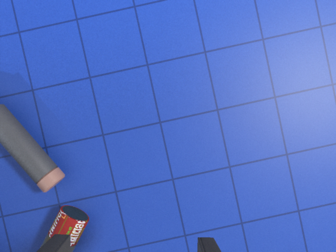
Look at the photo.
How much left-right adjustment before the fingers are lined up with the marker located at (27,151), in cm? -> Estimate: 7.7 cm to the left.
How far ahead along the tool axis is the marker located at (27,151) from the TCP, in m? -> 0.079 m forward.
